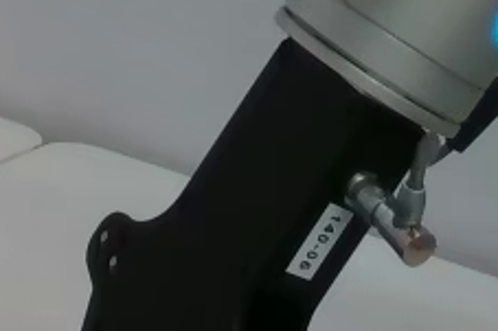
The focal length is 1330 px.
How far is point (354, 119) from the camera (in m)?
0.36
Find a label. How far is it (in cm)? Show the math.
Pixel: (319, 242)
Opposite edges: (299, 274), (342, 208)
Size in pixels = √((342 − 299)² + (274 − 208)²) = 79 px
Real size ≈ 2.3 cm
Depth = focal length × real size / size in pixels = 1330 × 2.3 / 79 = 38.7 cm
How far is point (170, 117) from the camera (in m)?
0.86
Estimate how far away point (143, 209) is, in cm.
78.3
